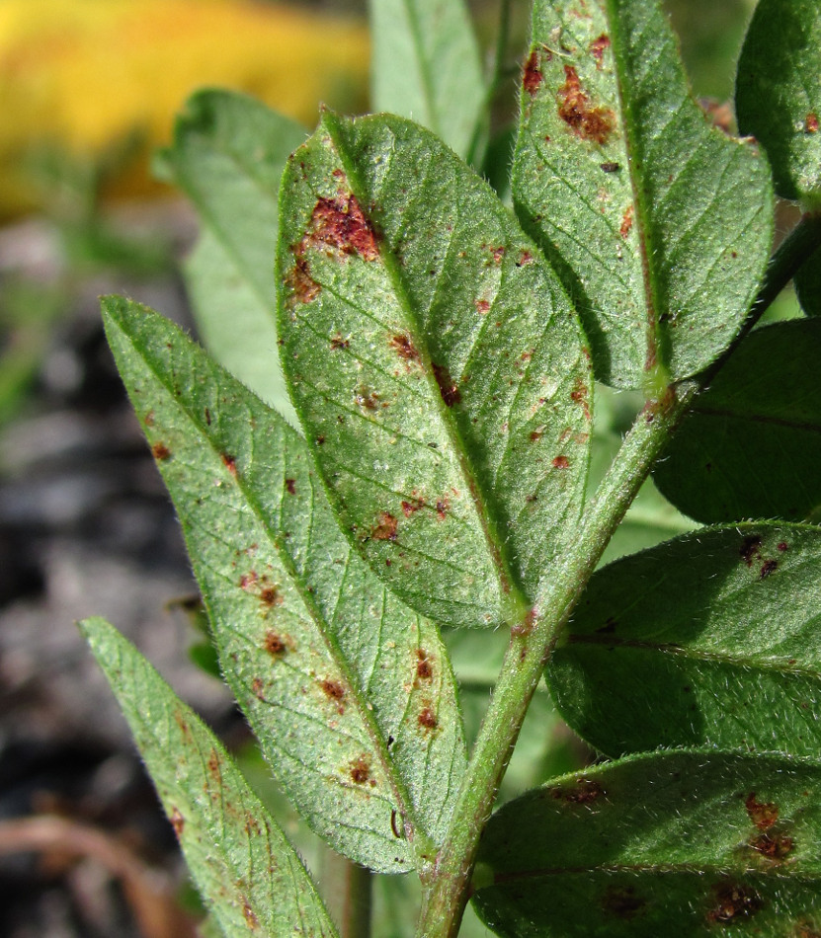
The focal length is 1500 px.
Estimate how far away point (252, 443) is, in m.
0.06
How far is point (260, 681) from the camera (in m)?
0.05
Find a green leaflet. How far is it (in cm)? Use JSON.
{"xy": [297, 610], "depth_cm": 5.4}
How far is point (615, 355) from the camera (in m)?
0.05
